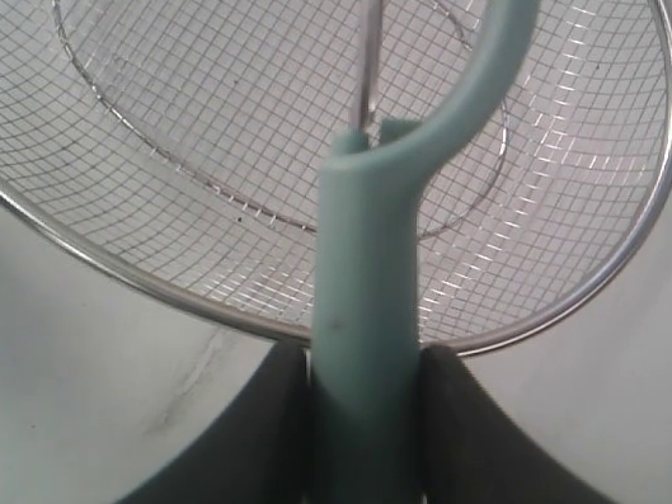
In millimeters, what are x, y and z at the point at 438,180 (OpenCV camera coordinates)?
(44, -30, 265)

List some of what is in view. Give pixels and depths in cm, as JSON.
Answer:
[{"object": "peeler handle", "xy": [366, 333], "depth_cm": 10.2}, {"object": "basket", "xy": [661, 142], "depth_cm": 21.3}]

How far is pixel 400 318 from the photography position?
0.104 metres

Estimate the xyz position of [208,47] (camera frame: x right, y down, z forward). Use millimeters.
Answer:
(-55, -88, 270)

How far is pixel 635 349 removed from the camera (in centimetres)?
26.4

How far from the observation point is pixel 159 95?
26.7 centimetres

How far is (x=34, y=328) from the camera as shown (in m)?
0.262

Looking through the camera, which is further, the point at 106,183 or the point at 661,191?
the point at 106,183

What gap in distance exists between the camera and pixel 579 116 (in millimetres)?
272

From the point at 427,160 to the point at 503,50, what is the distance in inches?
0.85

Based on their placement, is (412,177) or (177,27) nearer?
(412,177)

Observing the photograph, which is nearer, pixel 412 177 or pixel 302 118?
pixel 412 177

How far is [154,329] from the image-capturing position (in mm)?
262

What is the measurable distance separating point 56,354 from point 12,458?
4.3 centimetres

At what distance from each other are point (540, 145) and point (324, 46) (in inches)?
4.07

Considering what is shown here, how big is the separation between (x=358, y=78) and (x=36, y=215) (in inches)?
5.50

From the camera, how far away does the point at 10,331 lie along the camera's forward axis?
26.2 cm

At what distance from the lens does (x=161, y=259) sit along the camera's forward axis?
0.266m
